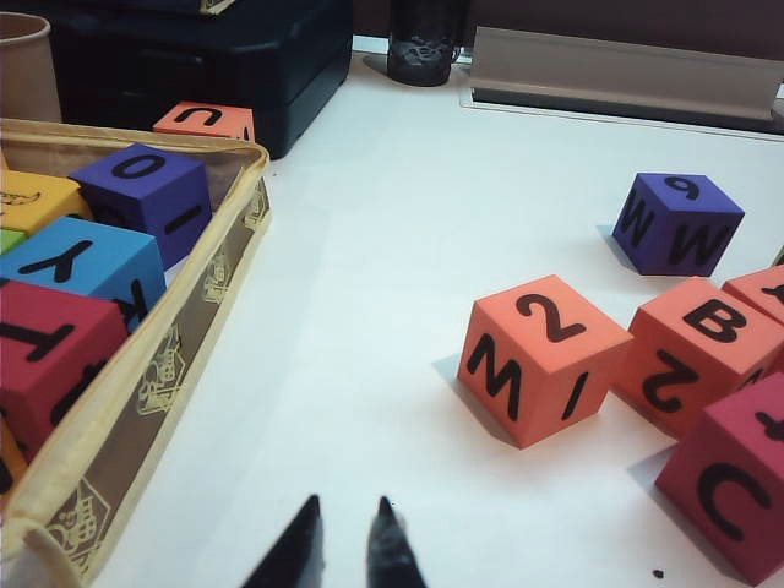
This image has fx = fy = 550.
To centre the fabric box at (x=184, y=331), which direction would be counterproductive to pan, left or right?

right

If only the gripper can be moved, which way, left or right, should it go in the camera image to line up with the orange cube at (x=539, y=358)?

right

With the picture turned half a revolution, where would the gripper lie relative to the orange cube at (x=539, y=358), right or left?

right

